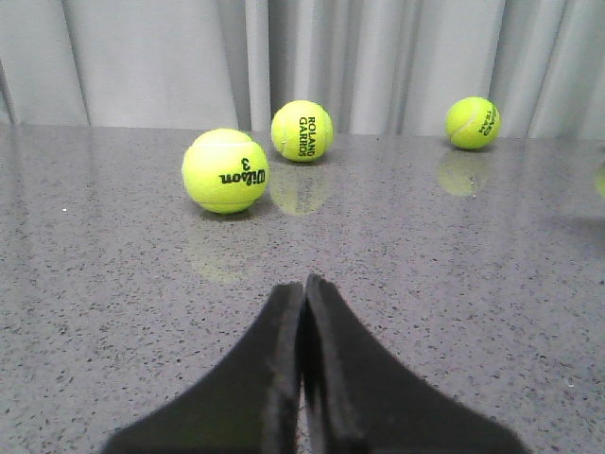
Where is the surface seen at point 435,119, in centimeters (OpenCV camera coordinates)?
(18.9, -12.3, 66.5)

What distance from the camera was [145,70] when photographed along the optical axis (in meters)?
0.607

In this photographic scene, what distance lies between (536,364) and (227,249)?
200mm

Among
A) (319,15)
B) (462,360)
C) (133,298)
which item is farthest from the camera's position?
(319,15)

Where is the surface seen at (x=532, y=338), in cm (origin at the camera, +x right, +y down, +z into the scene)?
(12.3, 7.1, 25.0)

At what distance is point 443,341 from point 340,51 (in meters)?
0.474

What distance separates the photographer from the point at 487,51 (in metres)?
0.628

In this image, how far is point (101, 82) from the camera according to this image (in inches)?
24.10

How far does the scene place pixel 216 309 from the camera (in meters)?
0.262

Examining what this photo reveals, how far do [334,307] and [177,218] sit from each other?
0.291 metres

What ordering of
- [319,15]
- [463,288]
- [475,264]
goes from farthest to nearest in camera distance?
[319,15]
[475,264]
[463,288]

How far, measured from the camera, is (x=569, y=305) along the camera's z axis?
0.917ft

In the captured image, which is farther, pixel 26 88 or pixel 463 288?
pixel 26 88

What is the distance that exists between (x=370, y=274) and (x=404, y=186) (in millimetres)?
181

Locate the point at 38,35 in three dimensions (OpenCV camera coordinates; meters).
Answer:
(-0.323, -0.208, 0.569)

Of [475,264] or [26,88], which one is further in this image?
[26,88]

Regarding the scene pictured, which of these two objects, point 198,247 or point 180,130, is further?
point 180,130

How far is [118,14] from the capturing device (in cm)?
57.8

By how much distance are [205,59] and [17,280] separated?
0.402m

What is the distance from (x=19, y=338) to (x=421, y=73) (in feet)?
1.863

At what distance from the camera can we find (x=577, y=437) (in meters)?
0.191

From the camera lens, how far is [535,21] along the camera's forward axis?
618 millimetres

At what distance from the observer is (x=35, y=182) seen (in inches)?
17.11
